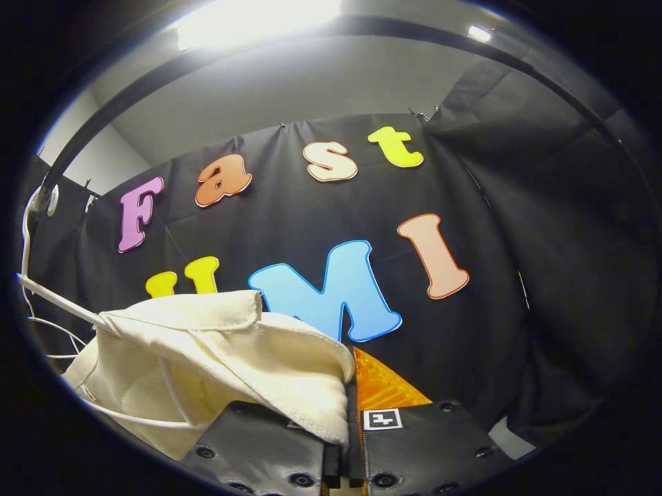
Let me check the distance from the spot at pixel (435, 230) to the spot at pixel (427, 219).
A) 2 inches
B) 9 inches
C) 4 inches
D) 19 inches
A) 2 inches
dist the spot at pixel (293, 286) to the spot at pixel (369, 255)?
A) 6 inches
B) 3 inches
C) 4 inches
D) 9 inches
D) 9 inches
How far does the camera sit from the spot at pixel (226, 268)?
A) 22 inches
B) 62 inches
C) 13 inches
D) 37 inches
A) 22 inches
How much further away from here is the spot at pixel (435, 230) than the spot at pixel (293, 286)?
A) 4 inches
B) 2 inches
A) 4 inches
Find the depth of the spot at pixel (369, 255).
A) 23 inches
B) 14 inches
A) 23 inches
